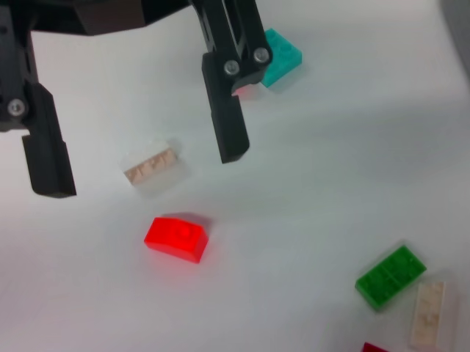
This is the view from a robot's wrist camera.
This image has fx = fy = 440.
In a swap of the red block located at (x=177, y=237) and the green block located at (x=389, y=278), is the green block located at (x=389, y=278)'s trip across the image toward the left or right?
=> left
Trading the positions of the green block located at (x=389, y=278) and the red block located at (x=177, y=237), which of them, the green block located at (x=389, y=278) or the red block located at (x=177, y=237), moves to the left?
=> the green block
